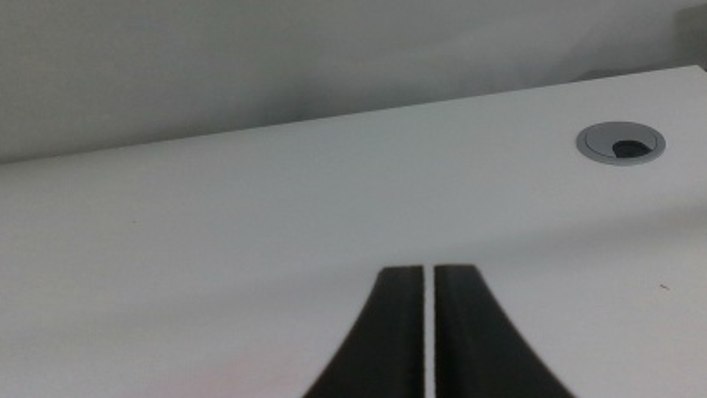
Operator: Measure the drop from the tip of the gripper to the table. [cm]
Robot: 18.3 centimetres
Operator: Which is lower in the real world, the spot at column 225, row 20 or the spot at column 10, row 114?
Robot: the spot at column 10, row 114
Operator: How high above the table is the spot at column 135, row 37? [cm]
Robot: 8.0 centimetres
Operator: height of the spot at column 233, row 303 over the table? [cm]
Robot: 0.0 centimetres
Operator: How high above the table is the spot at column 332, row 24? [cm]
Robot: 6.7 centimetres
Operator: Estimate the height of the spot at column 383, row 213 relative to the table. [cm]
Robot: 0.0 centimetres
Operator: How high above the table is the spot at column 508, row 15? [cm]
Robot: 5.0 centimetres
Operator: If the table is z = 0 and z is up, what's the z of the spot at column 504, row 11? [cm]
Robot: 5.4 centimetres
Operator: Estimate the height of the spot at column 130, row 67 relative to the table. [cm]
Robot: 5.8 centimetres
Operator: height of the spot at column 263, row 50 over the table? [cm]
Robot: 5.5 centimetres
